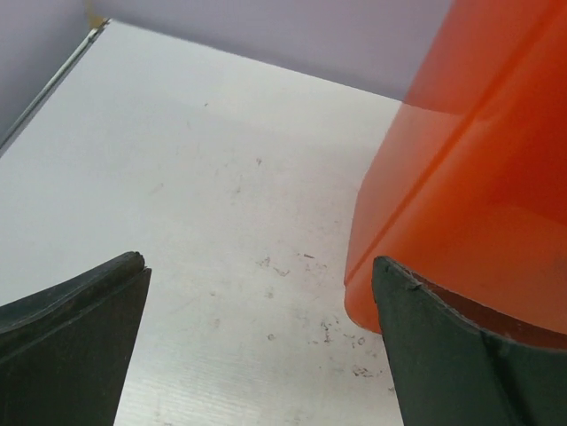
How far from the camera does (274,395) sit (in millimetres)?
365

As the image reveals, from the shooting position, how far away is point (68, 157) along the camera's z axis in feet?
1.54

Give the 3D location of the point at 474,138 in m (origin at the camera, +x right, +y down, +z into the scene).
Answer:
(0.108, -0.043, 0.221)

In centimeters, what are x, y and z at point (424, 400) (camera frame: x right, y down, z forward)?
(3.6, 4.8, 9.9)

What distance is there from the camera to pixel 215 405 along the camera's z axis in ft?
1.15

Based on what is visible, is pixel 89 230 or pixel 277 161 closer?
pixel 89 230

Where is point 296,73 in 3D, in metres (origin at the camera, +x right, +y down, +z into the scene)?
(0.022, -0.239, 0.661)

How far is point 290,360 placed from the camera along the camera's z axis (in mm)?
387

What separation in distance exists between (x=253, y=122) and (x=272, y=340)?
320mm

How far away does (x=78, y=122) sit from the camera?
0.50 m

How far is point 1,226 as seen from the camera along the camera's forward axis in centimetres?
40.2

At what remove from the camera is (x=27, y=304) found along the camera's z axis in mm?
88

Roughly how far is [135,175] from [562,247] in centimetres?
43.5

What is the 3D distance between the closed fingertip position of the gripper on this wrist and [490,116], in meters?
0.15

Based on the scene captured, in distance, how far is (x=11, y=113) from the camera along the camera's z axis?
0.50 m

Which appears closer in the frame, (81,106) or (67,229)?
(67,229)

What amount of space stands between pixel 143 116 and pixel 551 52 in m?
0.48

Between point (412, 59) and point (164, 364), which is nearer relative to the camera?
point (164, 364)

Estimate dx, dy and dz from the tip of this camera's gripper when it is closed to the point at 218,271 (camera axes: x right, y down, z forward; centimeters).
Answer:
(-6.3, 4.6, 27.8)

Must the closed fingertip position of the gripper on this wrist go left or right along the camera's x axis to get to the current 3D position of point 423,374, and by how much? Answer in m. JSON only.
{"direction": "right", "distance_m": 0.046}

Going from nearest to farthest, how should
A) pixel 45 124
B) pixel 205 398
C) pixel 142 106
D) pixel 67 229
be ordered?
pixel 205 398 < pixel 67 229 < pixel 45 124 < pixel 142 106

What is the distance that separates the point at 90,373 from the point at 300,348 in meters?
0.32

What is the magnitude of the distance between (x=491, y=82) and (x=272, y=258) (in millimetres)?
299

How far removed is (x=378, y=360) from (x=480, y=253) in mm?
195

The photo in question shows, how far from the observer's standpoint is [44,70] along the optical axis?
1.824 ft

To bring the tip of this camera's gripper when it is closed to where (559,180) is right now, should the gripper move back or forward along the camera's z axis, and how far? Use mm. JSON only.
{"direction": "forward", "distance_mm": 54}

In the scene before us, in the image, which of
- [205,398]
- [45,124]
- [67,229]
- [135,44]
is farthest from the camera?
[135,44]
